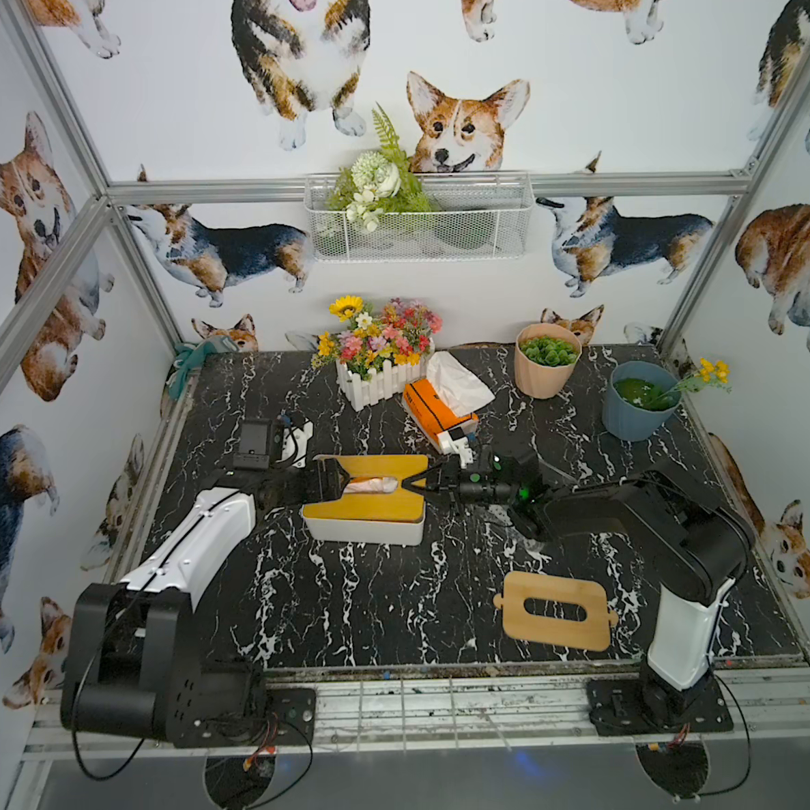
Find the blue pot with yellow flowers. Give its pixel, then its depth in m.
(641, 398), 1.055 m
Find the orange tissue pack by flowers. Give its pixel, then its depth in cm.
(428, 407), 104.3 cm
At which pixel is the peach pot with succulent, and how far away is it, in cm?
(546, 355), 104.8 cm
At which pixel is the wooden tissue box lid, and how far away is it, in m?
(592, 632), 0.840 m
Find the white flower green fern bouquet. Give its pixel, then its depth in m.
(379, 188), 0.790 m
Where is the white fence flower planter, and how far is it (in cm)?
(383, 349), 103.2 cm
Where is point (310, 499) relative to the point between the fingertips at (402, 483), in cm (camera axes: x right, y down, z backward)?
-14.2, 1.2, 7.2
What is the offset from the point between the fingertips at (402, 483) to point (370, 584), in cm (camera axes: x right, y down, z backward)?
-5.6, 17.8, -2.0
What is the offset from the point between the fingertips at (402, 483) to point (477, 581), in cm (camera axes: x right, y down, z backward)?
13.0, 17.3, -2.1
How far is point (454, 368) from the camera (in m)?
1.039
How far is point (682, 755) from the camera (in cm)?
73.5
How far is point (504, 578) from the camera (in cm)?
88.1
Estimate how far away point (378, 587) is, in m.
0.883
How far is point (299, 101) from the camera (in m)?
0.853
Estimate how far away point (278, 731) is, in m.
0.737
